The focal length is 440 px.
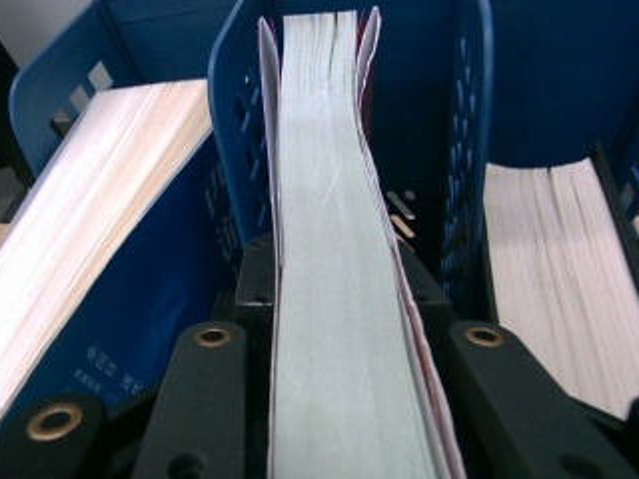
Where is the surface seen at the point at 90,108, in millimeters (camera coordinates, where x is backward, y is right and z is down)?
(-187, -103, -59)

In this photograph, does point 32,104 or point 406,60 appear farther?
point 406,60

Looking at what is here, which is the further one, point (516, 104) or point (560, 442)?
point (516, 104)

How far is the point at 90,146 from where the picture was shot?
0.17 meters

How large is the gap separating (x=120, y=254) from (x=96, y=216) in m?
0.02

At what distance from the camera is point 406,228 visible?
0.30 meters

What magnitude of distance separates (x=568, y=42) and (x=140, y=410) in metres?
0.21

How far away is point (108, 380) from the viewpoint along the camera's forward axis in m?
0.14

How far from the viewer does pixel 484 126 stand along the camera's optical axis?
12.6 cm

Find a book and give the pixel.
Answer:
(342, 260)

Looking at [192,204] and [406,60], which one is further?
[406,60]

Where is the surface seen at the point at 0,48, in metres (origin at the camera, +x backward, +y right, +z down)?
(-1.211, -0.950, -0.571)

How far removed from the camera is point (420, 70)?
0.680ft

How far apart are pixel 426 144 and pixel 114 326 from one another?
180mm

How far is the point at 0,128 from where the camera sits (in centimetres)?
127.6

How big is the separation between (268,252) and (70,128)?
13.7 cm

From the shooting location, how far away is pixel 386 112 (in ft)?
0.75

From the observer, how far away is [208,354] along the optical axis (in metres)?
0.07
